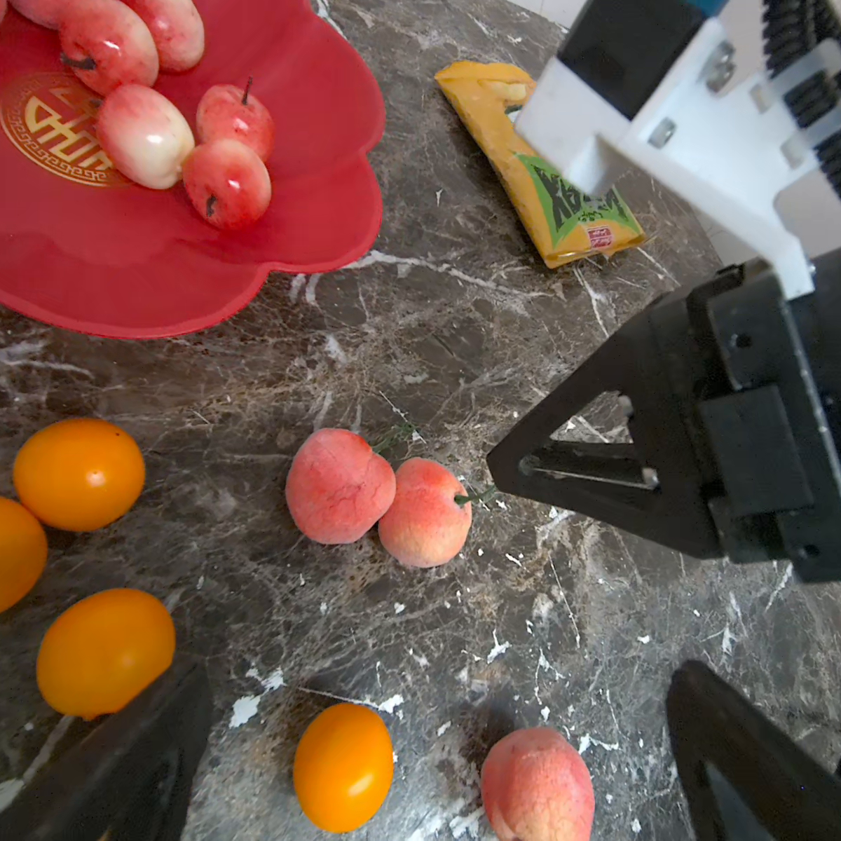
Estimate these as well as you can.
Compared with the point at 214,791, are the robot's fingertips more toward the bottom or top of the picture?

top

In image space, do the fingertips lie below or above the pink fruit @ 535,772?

above

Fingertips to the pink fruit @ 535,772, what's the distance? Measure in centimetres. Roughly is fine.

around 11cm

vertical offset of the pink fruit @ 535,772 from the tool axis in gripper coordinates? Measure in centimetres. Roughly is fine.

down by 10cm

